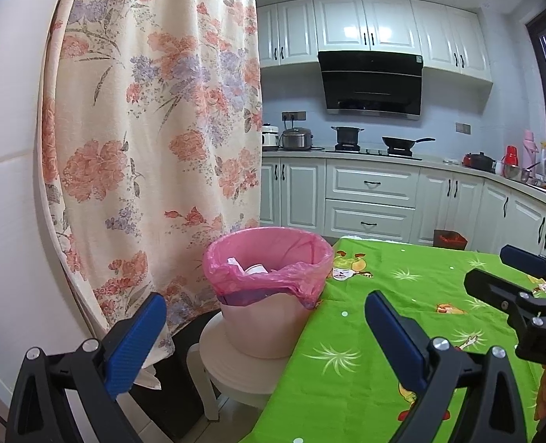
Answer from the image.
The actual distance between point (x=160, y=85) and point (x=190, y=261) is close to 40 centimeters.
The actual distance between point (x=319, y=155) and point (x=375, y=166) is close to 44 centimeters.
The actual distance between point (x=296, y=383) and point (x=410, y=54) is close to 224 centimeters.
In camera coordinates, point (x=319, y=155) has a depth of 180 centimeters.
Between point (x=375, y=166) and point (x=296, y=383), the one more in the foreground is point (x=296, y=383).
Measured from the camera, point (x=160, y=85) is 39 centimeters away.
